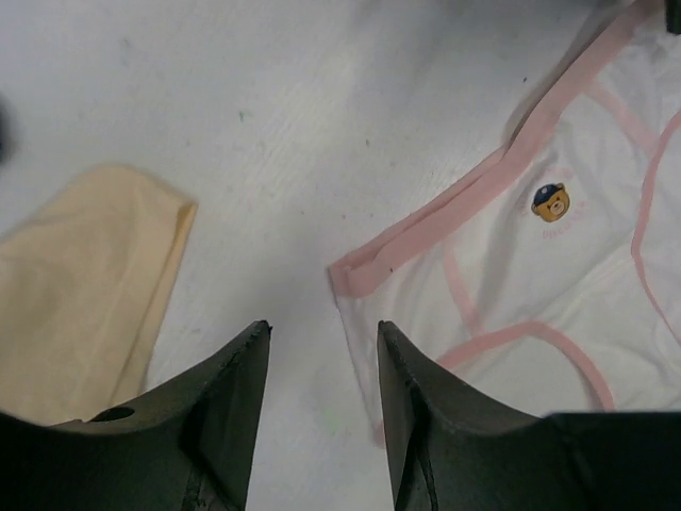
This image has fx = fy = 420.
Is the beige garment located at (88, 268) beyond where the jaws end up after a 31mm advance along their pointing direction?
Yes.
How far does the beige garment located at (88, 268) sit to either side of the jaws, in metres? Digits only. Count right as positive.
-0.119
